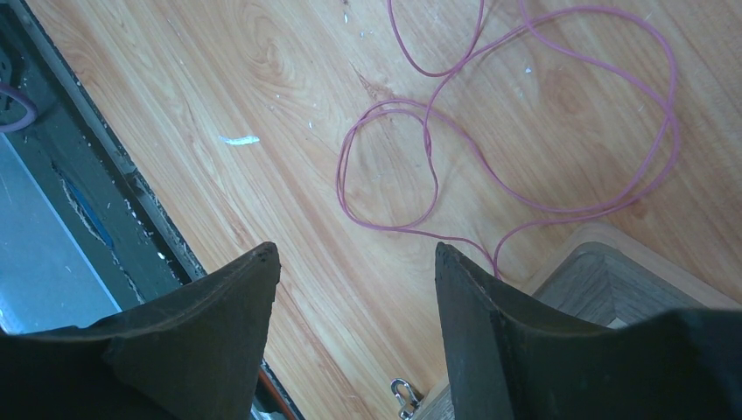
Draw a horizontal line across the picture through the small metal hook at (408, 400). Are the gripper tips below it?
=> no
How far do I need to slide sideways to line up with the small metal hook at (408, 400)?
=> 3.0 centimeters right
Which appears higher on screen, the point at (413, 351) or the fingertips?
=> the fingertips
